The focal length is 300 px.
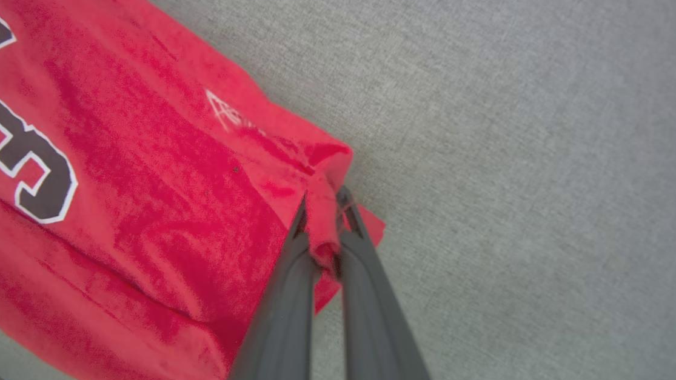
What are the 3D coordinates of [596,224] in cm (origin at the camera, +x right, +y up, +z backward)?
(13.8, -1.8, -16.3)

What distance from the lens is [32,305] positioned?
13.9 centimetres

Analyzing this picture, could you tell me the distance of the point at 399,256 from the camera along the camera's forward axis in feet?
0.51

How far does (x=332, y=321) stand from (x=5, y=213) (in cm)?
17.9

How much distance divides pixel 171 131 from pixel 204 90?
0.088 feet

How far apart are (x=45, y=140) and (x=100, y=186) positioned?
3.9cm

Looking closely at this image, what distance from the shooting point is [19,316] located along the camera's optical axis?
0.454ft

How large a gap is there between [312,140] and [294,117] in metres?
0.01

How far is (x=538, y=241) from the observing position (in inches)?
6.30

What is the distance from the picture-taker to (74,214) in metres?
0.14

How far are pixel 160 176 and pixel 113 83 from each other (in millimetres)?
55

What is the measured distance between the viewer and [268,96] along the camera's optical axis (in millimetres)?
148

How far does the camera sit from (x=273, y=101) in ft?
0.49

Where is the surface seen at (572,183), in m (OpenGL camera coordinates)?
(0.125, 0.004, -0.162)

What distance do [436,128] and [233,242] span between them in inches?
4.63

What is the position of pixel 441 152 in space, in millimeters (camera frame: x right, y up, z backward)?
(53, 20, -156)

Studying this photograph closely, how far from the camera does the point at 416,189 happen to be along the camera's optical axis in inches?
6.10

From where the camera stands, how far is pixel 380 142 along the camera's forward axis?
15.3 cm
